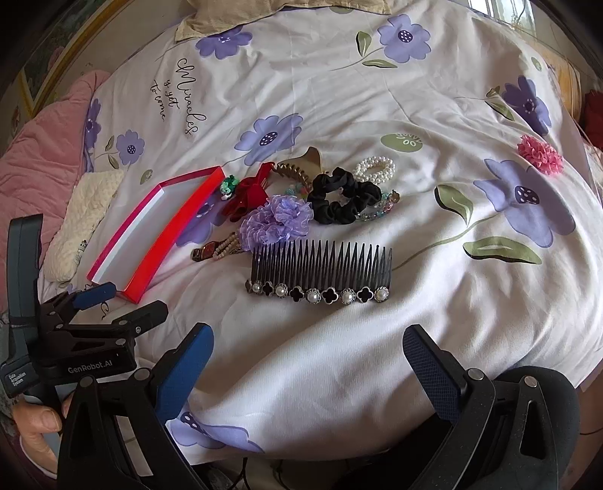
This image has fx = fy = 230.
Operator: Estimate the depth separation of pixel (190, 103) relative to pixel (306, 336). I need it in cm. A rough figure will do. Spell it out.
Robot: thirty-three centimetres
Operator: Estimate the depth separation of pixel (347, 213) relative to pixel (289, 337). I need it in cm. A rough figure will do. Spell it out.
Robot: seven centimetres
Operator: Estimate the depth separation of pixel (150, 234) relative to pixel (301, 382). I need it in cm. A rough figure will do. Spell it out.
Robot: twenty-one centimetres
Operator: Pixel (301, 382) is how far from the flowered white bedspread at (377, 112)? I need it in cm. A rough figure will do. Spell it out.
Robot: forty-eight centimetres
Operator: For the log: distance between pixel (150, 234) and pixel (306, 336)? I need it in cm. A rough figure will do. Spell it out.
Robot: thirty-seven centimetres
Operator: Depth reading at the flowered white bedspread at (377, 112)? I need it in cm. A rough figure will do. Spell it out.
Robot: thirty-nine centimetres
